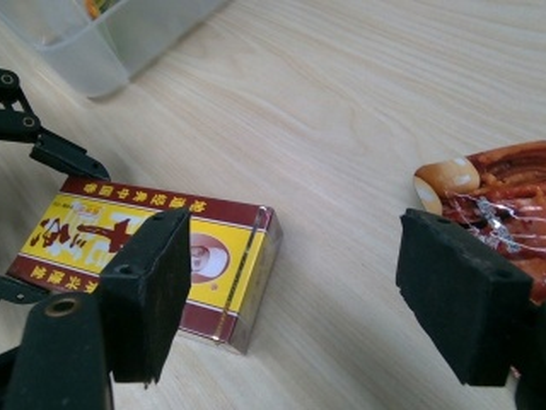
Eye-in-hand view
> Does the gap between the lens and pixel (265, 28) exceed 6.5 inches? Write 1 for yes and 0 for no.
1
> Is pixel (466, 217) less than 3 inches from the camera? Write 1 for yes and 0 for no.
0
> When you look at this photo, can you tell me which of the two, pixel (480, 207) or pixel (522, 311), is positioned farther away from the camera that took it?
Pixel (480, 207).
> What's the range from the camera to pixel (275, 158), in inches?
8.0 inches.
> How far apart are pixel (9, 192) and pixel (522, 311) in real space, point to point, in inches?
10.9 inches.
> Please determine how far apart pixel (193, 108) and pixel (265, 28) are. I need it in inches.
3.3 inches.
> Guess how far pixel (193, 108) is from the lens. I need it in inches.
9.4 inches.
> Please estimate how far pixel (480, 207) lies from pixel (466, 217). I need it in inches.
0.3 inches.
